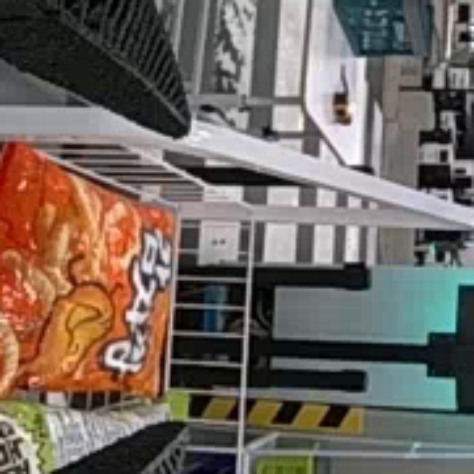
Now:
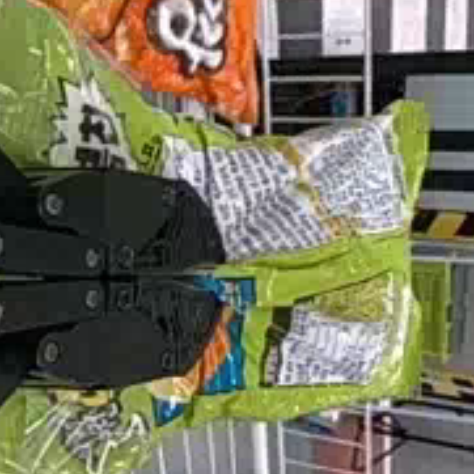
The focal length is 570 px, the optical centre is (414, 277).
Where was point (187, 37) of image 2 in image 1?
[121, 360]
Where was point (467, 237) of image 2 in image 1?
[330, 428]
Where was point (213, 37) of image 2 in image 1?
[138, 356]
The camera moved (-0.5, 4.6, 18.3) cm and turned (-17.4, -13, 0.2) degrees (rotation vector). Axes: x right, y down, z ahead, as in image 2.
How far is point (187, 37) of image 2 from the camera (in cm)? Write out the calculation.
Same point in image 1: (121, 360)
Lens distortion: small
With the camera's turn undone = (121, 360) rotated by (17.4, 13, -0.2) degrees = (270, 186)
Shift in y = 186 − 37 = 149 px
Pixels from centre = 186 − 277 = -91 px
Depth = (focal length × move down − pixels from centre × move ahead) ÷ shift = (570 × 4.6 − (-91) × 18.3) ÷ 149 = (2622 − (-1665.3)) ÷ 149 = 4287.3 ÷ 149 = 28.8 cm
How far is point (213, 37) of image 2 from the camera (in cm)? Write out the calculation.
Same point in image 1: (138, 356)
Lens distortion: small
With the camera's turn undone = (138, 356) rotated by (17.4, 13, -0.2) degrees = (284, 182)
Shift in y = 182 − 37 = 145 px
Pixels from centre = 182 − 277 = -95 px
Depth = (focal length × move down − pixels from centre × move ahead) ÷ shift = (570 × 4.6 − (-95) × 18.3) ÷ 145 = (2622 − (-1738.5)) ÷ 145 = 4360.5 ÷ 145 = 30.1 cm
